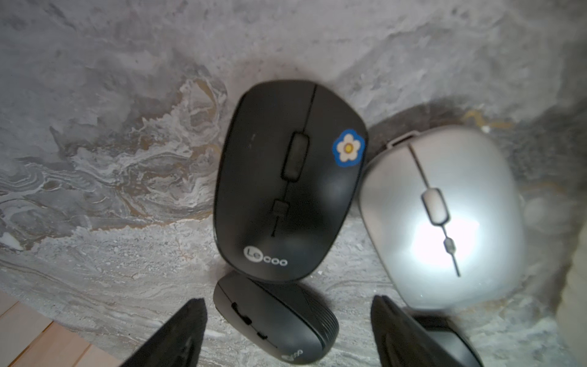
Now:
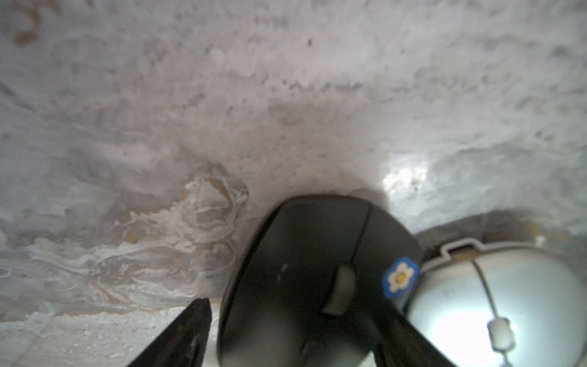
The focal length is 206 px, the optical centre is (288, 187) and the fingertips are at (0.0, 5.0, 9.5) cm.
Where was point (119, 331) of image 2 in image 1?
[140, 247]
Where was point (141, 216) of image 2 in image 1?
[150, 121]
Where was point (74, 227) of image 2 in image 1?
[103, 136]
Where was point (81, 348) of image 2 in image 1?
[112, 268]
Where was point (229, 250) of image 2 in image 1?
[217, 152]
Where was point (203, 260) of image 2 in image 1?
[199, 166]
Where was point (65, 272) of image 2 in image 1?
[99, 183]
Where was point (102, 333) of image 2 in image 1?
[127, 250]
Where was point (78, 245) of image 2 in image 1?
[107, 153]
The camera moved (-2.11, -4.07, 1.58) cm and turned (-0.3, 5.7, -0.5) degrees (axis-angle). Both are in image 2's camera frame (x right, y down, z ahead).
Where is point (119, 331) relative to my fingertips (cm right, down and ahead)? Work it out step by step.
Same point in image 1: (140, 247)
Lens distortion: small
Corrected for the turn = (140, 247) rotated by (0.3, -5.7, 0.5) degrees = (106, 249)
Shift in y = 249 - 331 = -82 px
Pixels from centre = 249 - 187 = 62 px
Depth = (focal length · move down - pixels from centre · move ahead) / shift = (206 · (-4.07) - 62 · 1.58) / (-82) = (-838.42 - 97.96) / (-82) = -936.38 / (-82) = 11.4 cm
Right of the camera ≈ -9.4 cm
Down from the camera ≈ 7.5 cm
From the fingertips = (right, down, depth) - fingertips = (-9.4, 7.5, 11.4) - (0.0, 5.0, 9.5) = (-9.4, 2.5, 1.9) cm
Between the fingers? no
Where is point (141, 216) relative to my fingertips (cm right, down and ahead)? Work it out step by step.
Same point in image 1: (150, 121)
Lens distortion: small
Corrected for the turn = (150, 121) rotated by (0.3, -5.7, 0.5) degrees = (118, 113)
Shift in y = 113 - 216 = -103 px
Pixels from centre = 113 - 187 = -74 px
Depth = (focal length · move down - pixels from centre · move ahead) / shift = (206 · (-4.07) - (-74) · 1.58) / (-103) = (-838.42 - (-116.92)) / (-103) = -721.5 / (-103) = 7.0 cm
Right of the camera = (x - centre x) · depth / focal length = (141 - 288) · 7.0 / 206 = -5.0 cm
Down from the camera = (y - centre y) · depth / focal length = (216 - 187) · 7.0 / 206 = 1.0 cm
From the fingertips = (right, down, depth) - fingertips = (-5.0, 1.0, 7.0) - (0.0, 5.0, 9.5) = (-5.0, -4.0, -2.5) cm
Between the fingers? no
